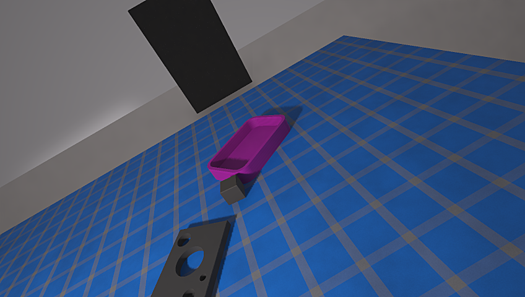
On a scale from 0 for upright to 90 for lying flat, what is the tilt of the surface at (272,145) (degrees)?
0

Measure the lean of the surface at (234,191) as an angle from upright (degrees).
0

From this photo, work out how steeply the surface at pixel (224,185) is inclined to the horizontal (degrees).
0

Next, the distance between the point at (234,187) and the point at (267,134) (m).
0.147

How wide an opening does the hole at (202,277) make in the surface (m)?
0.008

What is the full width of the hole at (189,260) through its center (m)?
0.039

